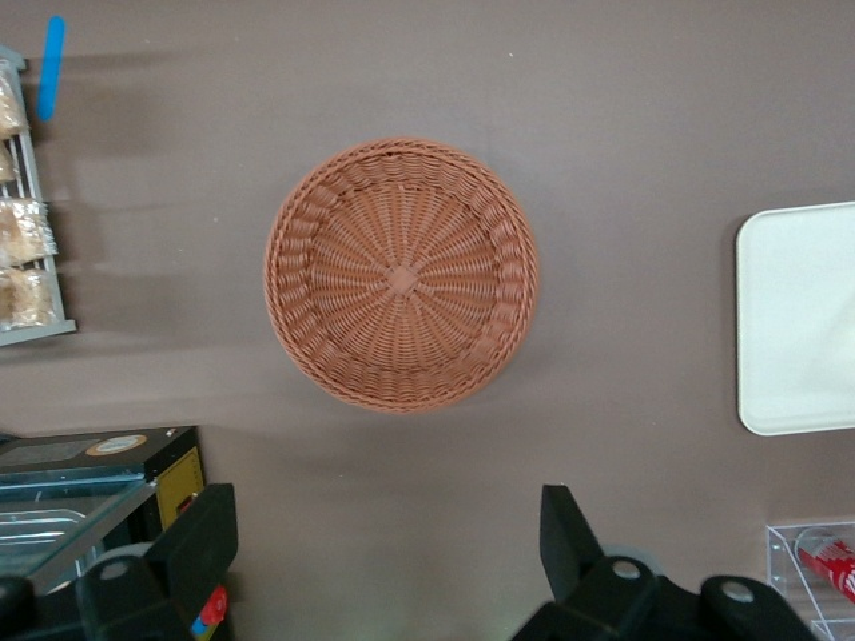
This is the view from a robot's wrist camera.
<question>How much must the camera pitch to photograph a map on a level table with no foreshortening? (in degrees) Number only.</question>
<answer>9</answer>
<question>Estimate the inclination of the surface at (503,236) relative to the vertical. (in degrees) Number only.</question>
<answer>36</answer>
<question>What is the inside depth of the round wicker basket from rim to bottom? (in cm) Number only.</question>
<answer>4.8</answer>
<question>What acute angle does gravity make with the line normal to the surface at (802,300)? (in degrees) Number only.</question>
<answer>0</answer>
